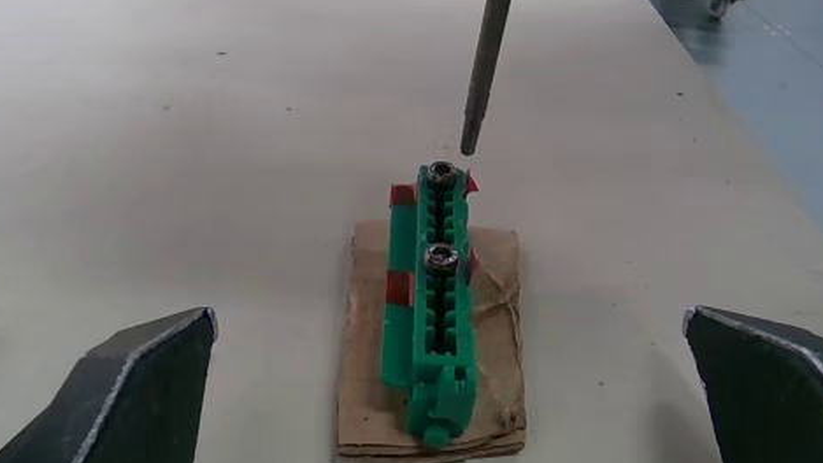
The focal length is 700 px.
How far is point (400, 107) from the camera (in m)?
0.165
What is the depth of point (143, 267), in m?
0.126
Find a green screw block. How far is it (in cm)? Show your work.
Location: (427, 320)
Edges: (386, 304), (471, 304)
Size in the image = 471 - 386 = 85 px
Physical size: about 1.3 cm
Distance = focal length * physical size / size in the image = 700 * 1.3 / 85 = 10.7 cm
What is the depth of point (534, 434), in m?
0.102
